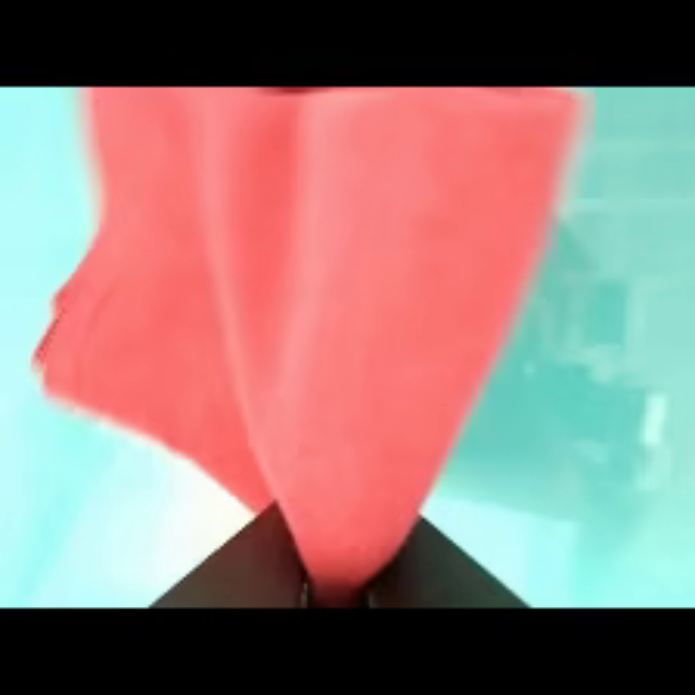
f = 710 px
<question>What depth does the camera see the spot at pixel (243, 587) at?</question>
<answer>About 11.0 cm</answer>
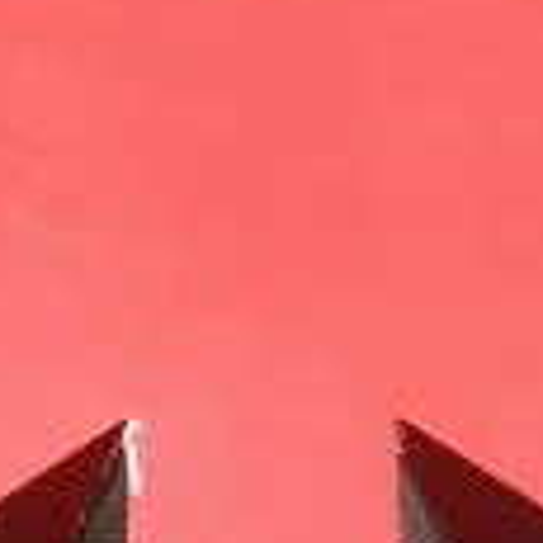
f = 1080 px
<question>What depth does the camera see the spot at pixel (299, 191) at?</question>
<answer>About 32.5 cm</answer>
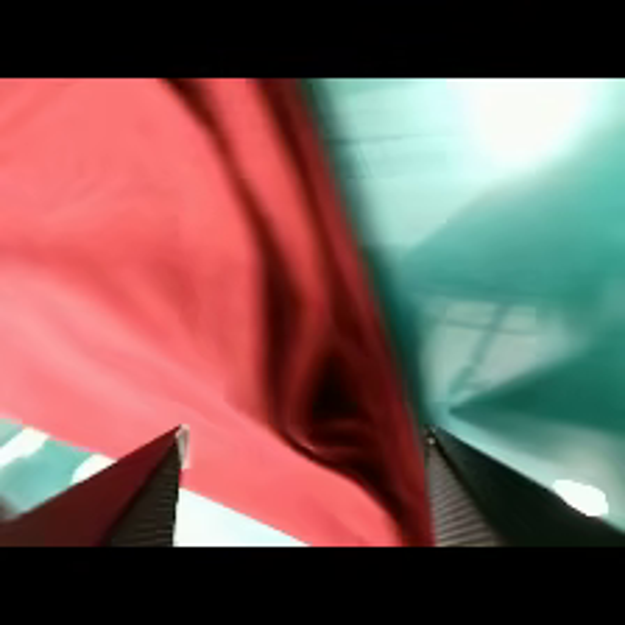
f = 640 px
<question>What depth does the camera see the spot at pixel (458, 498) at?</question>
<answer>About 14.2 cm</answer>
